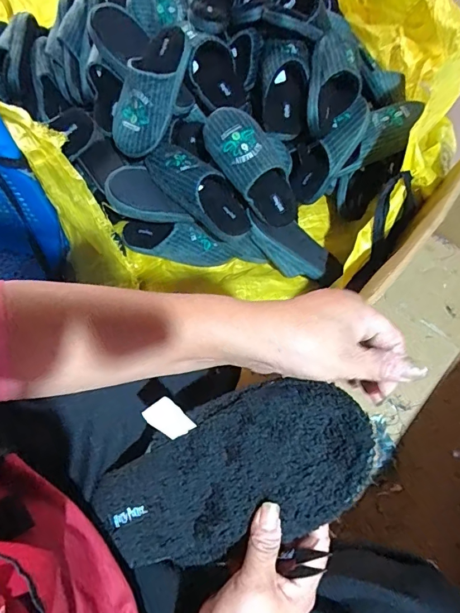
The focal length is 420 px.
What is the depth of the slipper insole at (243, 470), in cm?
34.4
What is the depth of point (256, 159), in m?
0.79
